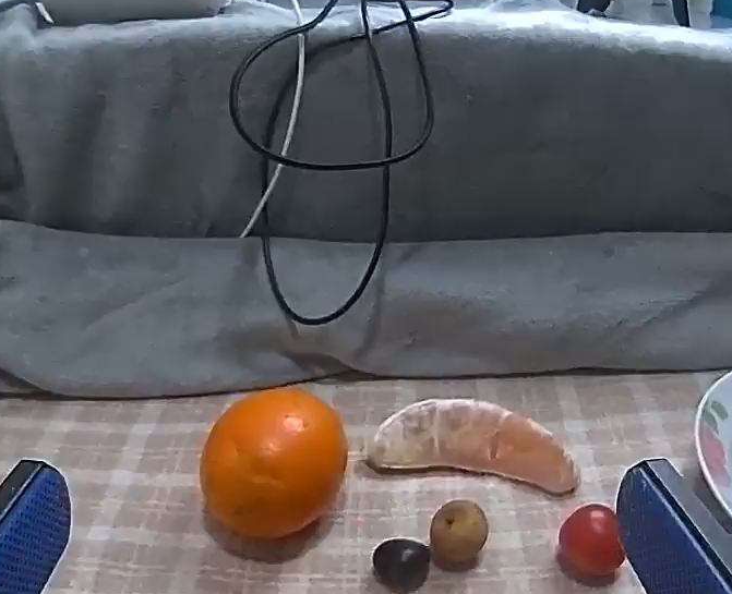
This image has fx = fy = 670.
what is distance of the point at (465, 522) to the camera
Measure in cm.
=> Somewhere near 28.1 cm.
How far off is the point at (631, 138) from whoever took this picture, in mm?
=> Roughly 392 mm from the viewpoint.
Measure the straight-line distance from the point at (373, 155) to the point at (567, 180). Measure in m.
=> Estimated: 0.124 m.
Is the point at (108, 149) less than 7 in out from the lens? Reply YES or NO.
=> NO
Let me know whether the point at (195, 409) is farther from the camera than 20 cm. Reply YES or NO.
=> YES
